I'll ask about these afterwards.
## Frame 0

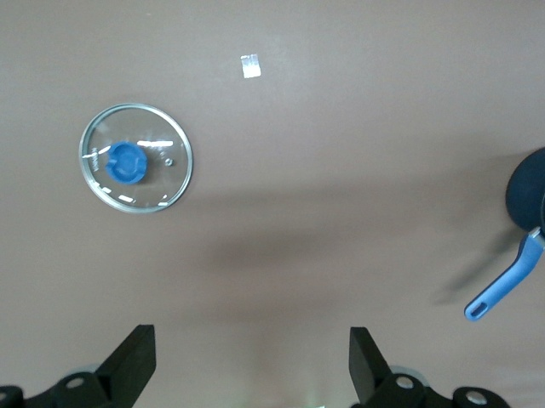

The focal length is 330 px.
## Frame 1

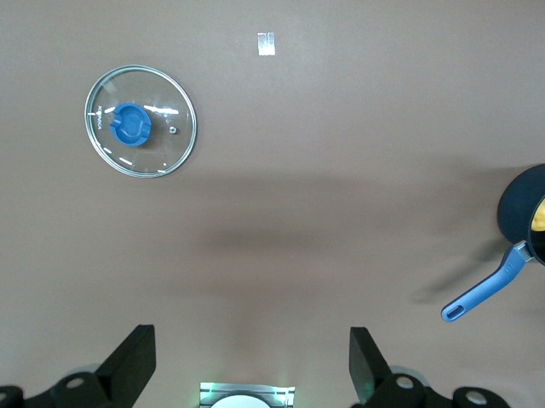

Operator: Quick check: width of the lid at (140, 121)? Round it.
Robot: Around 0.17m, I'd say.
